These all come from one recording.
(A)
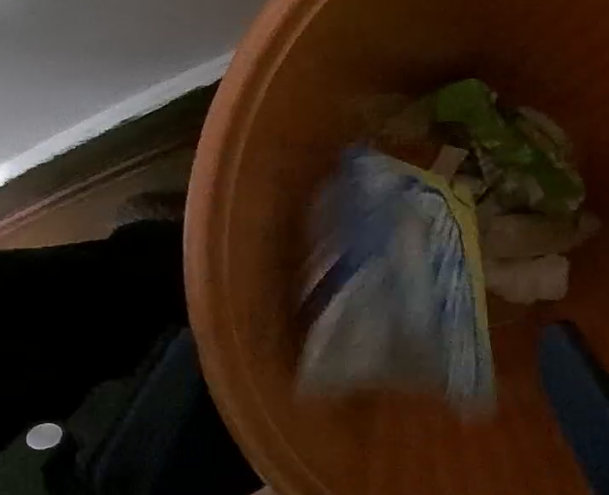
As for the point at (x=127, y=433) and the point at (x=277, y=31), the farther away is the point at (x=277, y=31).
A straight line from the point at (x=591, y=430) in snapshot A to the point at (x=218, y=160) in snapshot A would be 101 mm long.
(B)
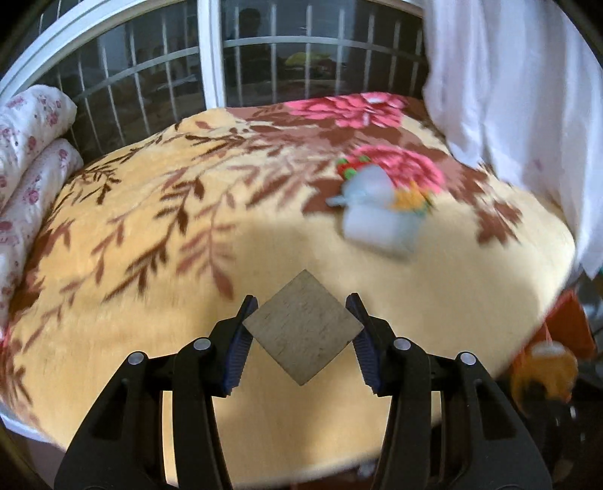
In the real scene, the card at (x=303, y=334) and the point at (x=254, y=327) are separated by 19 mm, point to point.
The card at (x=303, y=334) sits 81 mm from the camera.
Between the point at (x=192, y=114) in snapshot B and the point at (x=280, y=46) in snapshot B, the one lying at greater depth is the point at (x=192, y=114) in snapshot B.
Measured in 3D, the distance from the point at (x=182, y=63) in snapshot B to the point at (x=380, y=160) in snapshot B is 643 mm.
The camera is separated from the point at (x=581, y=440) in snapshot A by 88 mm.
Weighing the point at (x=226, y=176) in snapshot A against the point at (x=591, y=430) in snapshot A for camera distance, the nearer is the point at (x=591, y=430) in snapshot A.
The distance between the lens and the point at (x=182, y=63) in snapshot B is 463 mm.
